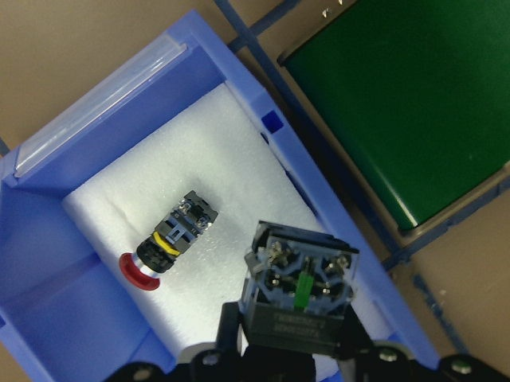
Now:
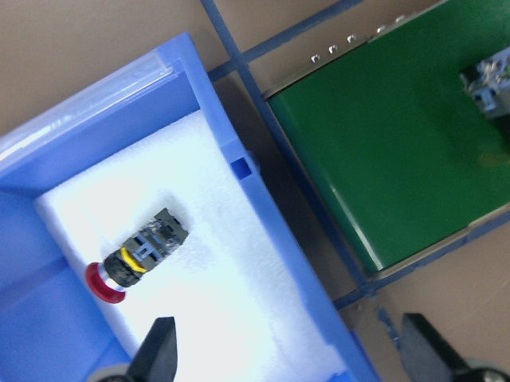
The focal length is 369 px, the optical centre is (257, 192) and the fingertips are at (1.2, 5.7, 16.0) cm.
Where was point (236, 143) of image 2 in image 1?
[264, 96]
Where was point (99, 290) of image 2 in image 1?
[134, 278]
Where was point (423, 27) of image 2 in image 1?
out of view
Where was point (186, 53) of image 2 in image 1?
[197, 27]
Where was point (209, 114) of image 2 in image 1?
[233, 77]
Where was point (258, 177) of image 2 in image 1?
[290, 129]
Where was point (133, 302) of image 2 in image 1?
[167, 290]
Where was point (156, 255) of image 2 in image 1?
[188, 236]
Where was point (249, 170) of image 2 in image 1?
[281, 123]
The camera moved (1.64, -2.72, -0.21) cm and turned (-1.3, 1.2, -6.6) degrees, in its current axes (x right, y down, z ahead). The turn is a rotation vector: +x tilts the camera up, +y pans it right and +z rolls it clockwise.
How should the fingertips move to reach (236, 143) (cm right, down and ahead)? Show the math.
Same point in image 1: (264, 96)
Lens distortion: small
Corrected for the turn = (264, 96) rotated by (1.3, -1.2, 6.6) degrees = (268, 88)
Shift in y = 88 - 143 = -55 px
Pixels from centre = 88 - 192 = -104 px
Depth = (focal length * move down - pixels from centre * move ahead) / shift = (369 * (-2.72) - (-104) * (-0.21)) / (-55) = (-1003.68 - 21.84) / (-55) = -1025.52 / (-55) = 18.6 cm
Right of the camera = (x - centre x) * depth / focal length = (236 - 257) * 18.6 / 369 = -1.1 cm
Down from the camera = (y - centre y) * depth / focal length = (143 - 192) * 18.6 / 369 = -2.5 cm
Offset = (right, down, depth) - fingertips = (-1.1, -2.5, 18.6) - (1.2, 5.7, 16.0) = (-2.3, -8.2, 2.6) cm
Is that point where the fingertips would close? no
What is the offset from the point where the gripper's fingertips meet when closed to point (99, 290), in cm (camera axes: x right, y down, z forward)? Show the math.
Same point in image 1: (134, 278)
Lens distortion: small
Corrected for the turn = (134, 278) rotated by (1.3, -1.2, 6.6) degrees = (117, 255)
Shift in y = 255 - 290 = -35 px
Pixels from centre = 255 - 192 = 63 px
Depth = (focal length * move down - pixels from centre * move ahead) / shift = (369 * (-2.72) - 63 * (-0.21)) / (-35) = (-1003.68 - (-13.23)) / (-35) = -990.45 / (-35) = 28.3 cm
Right of the camera = (x - centre x) * depth / focal length = (99 - 257) * 28.3 / 369 = -12.1 cm
Down from the camera = (y - centre y) * depth / focal length = (290 - 192) * 28.3 / 369 = 7.5 cm
Offset = (right, down, depth) - fingertips = (-12.1, 7.5, 28.3) - (1.2, 5.7, 16.0) = (-13.3, 1.8, 12.3) cm
Is that point where the fingertips would close? no
